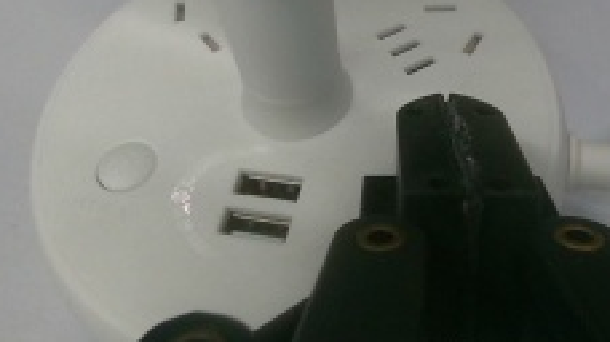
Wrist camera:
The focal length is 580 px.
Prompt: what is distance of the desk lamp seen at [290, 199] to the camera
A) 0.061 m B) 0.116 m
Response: B

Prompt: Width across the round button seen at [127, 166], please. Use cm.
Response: 1.2 cm

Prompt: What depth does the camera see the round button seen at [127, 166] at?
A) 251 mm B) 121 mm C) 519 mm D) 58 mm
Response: B

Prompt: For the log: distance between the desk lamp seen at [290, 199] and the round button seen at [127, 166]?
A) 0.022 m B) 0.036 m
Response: B

